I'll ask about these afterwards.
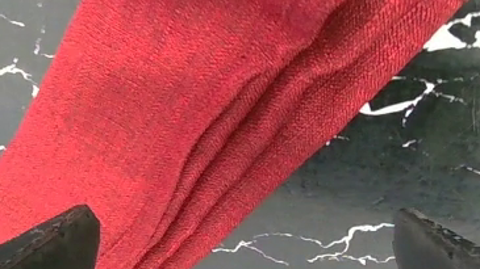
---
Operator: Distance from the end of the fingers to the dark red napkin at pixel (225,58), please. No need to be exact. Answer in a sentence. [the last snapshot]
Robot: The gap from the gripper tips to the dark red napkin at pixel (225,58) is around 5 cm.
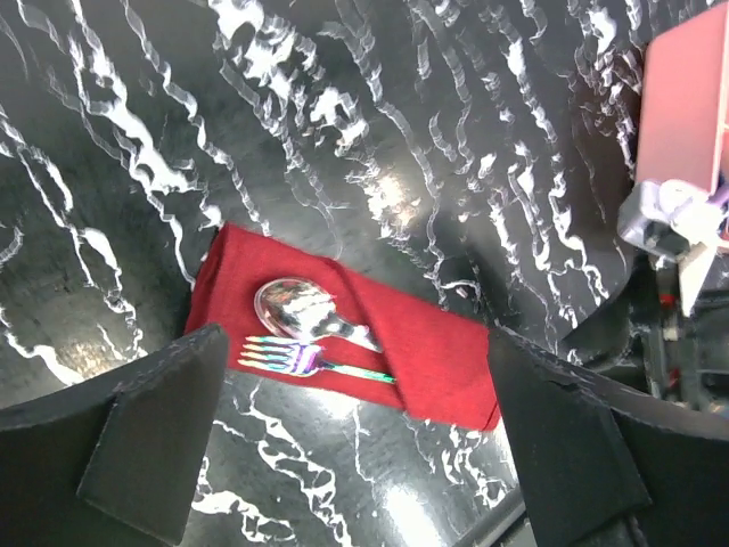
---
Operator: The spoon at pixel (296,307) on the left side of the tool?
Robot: yep
